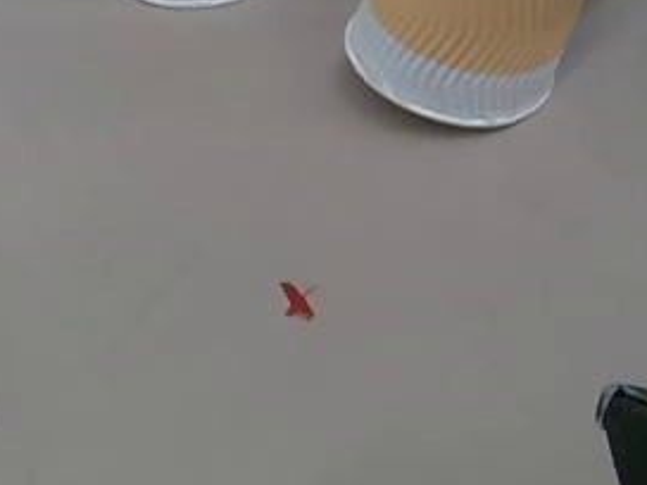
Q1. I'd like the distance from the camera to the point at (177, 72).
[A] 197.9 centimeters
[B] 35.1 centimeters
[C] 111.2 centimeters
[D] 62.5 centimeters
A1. [B] 35.1 centimeters

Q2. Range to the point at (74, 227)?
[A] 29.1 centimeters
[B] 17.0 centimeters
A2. [A] 29.1 centimeters

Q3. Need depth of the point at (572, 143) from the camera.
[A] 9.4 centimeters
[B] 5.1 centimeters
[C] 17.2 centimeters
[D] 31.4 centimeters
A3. [D] 31.4 centimeters

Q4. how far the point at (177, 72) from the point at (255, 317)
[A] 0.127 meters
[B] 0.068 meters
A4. [A] 0.127 meters

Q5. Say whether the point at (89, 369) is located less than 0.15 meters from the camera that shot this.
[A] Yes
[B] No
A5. [B] No

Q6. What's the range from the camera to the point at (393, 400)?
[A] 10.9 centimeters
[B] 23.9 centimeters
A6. [B] 23.9 centimeters

